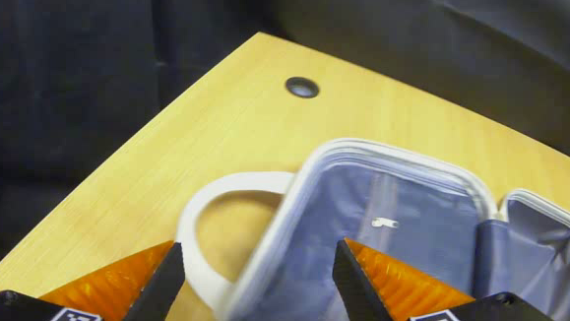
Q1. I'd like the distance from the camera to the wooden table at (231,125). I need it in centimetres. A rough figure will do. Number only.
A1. 35

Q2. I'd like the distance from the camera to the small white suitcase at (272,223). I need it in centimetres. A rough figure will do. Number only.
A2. 22

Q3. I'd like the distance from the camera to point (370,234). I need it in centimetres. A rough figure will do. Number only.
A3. 24

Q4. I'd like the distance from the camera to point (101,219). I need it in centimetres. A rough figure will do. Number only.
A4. 24

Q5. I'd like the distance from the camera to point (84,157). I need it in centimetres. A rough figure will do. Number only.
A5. 60

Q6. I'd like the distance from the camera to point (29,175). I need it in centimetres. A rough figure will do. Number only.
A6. 56

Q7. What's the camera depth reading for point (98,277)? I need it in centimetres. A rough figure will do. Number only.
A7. 10

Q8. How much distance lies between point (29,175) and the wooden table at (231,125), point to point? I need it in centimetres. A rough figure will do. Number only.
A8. 59

